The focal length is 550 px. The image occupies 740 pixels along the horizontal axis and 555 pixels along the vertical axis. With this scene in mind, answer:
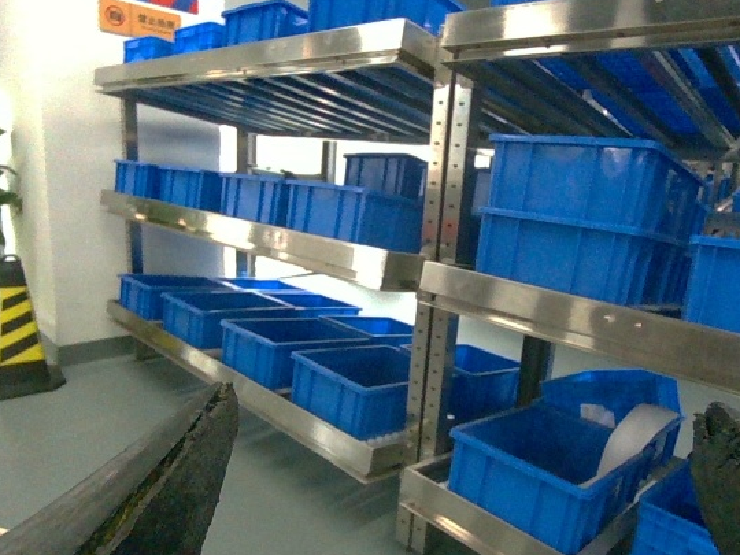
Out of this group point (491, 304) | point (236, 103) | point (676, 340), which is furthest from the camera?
point (236, 103)

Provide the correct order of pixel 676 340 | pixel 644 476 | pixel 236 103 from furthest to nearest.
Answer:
1. pixel 236 103
2. pixel 644 476
3. pixel 676 340

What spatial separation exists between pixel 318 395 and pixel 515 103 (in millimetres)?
1040

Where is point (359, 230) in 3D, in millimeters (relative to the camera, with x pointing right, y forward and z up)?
(-24, 1488, 125)

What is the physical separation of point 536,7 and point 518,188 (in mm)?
352

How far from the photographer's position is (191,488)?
0.084 m

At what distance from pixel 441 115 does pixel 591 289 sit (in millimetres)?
594

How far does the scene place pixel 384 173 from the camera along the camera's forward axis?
214.8 cm

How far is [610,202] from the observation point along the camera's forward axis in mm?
1043

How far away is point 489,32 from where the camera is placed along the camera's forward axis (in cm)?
112.4

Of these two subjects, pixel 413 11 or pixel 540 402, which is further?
pixel 540 402

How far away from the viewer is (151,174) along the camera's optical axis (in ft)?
7.863

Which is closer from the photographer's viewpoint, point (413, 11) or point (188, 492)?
point (188, 492)

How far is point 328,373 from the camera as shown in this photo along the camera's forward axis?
65.87 inches

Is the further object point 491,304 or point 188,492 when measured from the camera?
point 491,304

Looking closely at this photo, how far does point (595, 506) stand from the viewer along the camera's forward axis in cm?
117.1

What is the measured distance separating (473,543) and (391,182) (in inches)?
51.71

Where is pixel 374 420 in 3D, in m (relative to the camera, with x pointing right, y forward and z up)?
(0.018, 1.613, -0.423)

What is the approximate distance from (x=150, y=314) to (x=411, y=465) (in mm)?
1603

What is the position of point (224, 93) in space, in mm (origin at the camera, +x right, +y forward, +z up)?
(-582, 2241, 739)

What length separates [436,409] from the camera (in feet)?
4.971

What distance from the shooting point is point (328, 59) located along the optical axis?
1.479 m

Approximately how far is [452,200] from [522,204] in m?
0.257
